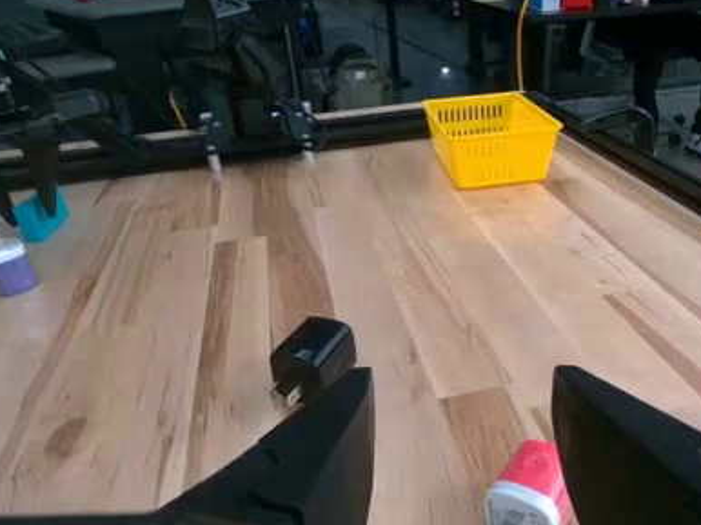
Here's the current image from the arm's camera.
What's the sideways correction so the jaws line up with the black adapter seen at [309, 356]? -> left: 2.6 inches
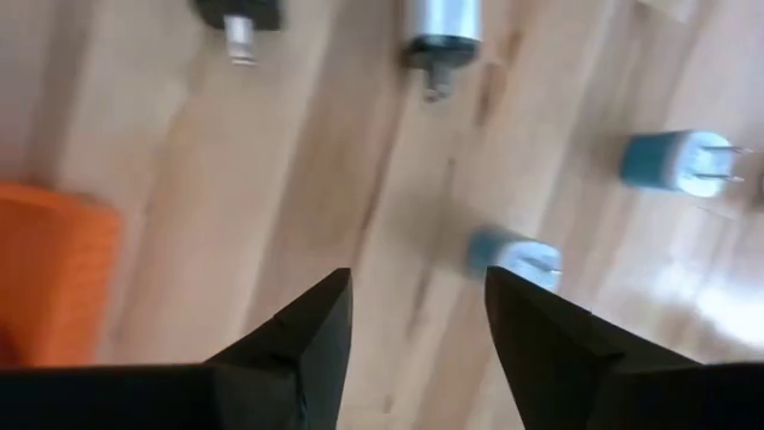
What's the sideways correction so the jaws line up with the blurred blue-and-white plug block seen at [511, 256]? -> right: 1.7 inches
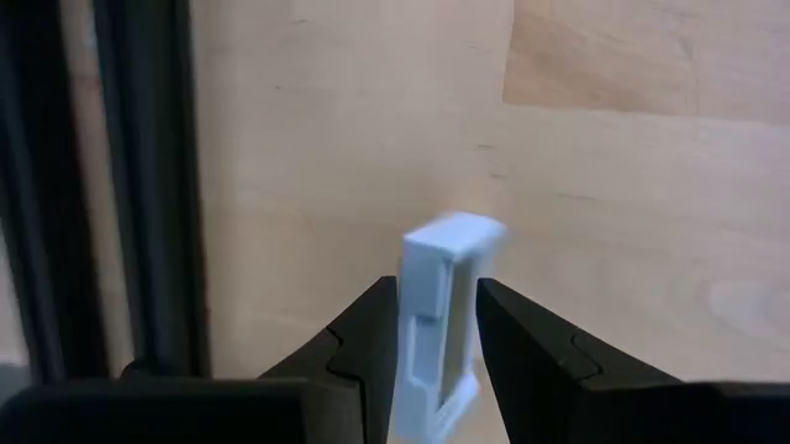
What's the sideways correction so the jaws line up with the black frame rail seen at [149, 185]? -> left: 3.7 inches
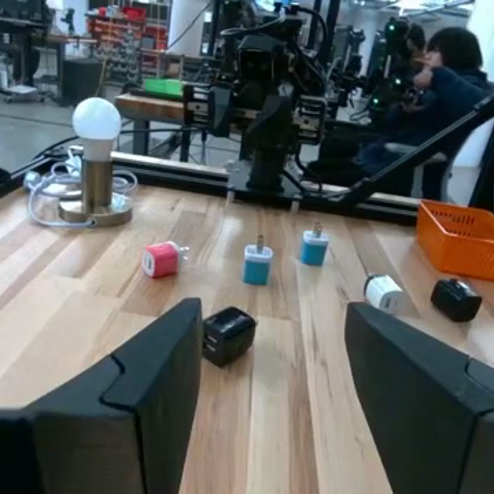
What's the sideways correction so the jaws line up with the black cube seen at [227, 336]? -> left: 0.7 inches
